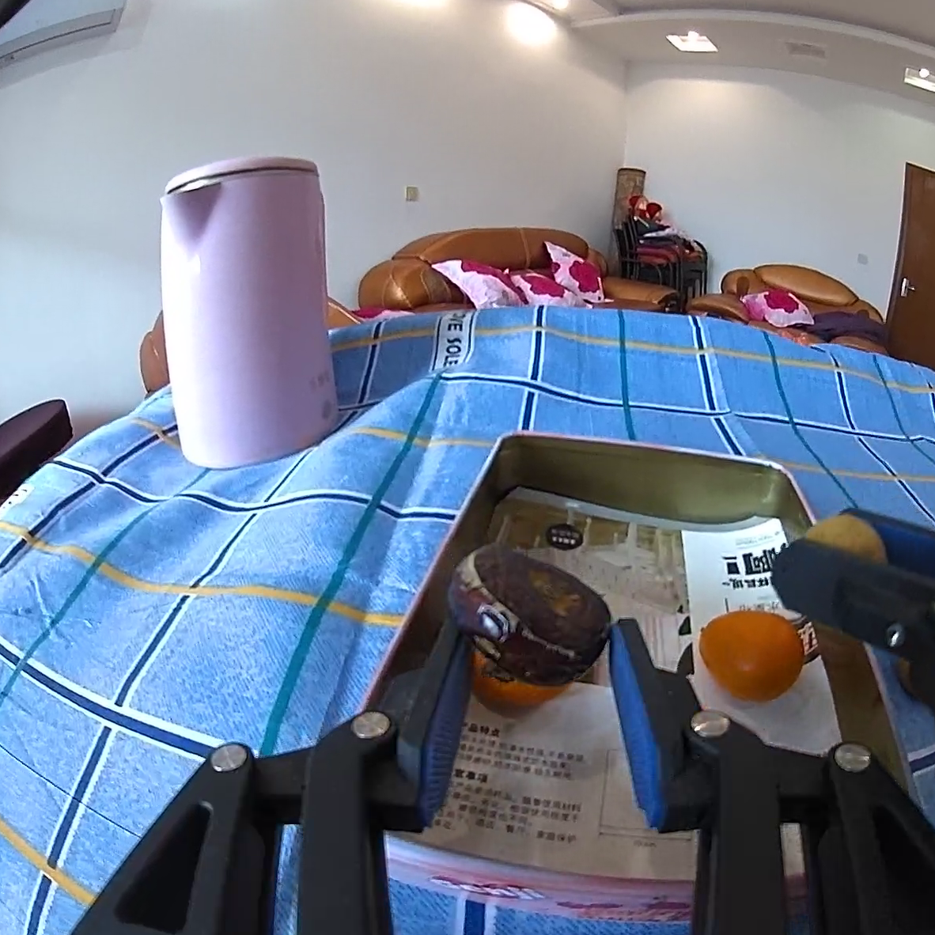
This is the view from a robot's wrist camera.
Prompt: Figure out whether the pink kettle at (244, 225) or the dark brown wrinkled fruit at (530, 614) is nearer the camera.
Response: the dark brown wrinkled fruit

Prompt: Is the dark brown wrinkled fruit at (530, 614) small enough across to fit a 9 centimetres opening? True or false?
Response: true

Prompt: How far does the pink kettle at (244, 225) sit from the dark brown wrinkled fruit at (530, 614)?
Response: 29.6 centimetres

